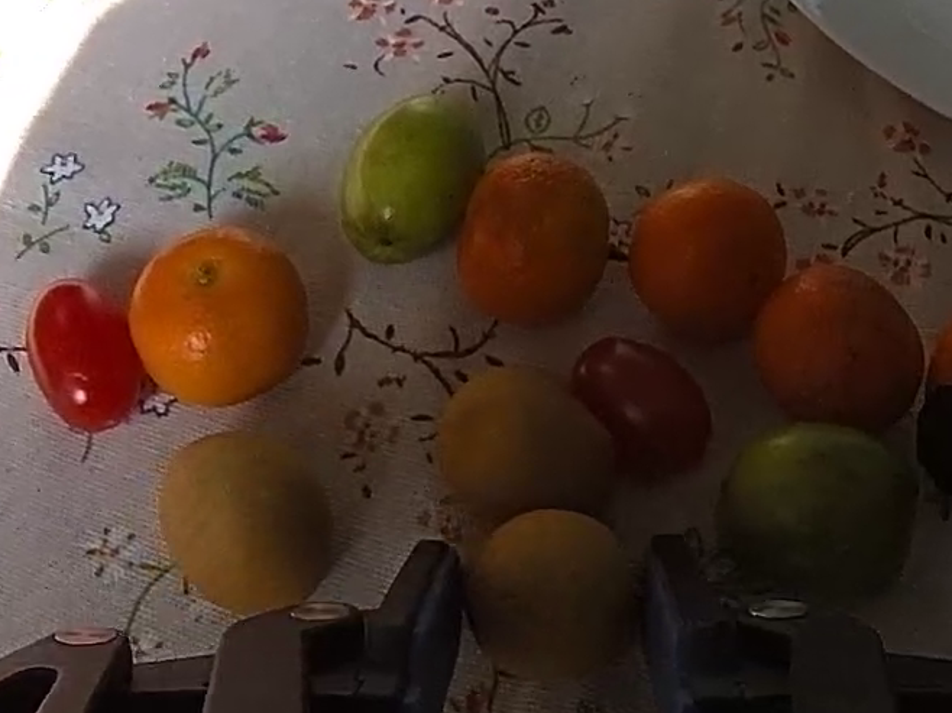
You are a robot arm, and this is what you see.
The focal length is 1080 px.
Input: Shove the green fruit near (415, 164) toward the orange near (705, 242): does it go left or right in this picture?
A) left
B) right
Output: B
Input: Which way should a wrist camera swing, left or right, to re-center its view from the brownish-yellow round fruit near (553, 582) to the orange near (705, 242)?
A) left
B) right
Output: B
